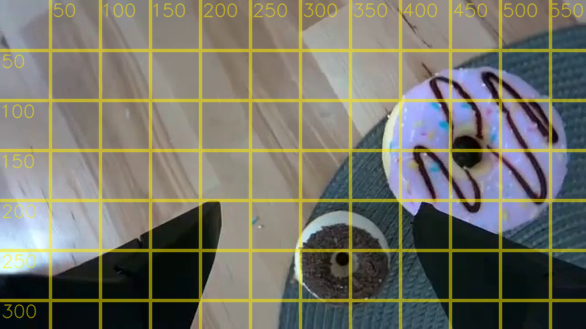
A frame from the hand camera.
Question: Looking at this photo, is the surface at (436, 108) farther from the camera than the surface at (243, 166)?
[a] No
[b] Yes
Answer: a

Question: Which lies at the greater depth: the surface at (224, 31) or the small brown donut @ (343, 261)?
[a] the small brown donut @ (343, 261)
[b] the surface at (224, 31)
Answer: b

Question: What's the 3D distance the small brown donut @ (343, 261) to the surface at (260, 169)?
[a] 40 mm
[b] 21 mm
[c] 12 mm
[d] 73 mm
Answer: d

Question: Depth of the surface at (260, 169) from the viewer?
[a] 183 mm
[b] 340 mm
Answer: a

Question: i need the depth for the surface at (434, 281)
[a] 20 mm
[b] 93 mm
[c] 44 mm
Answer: b

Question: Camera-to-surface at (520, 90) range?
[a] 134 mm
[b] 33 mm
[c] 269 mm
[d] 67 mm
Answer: a

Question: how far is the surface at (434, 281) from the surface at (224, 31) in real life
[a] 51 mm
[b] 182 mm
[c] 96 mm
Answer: b

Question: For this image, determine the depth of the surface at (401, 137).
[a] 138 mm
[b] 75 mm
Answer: a

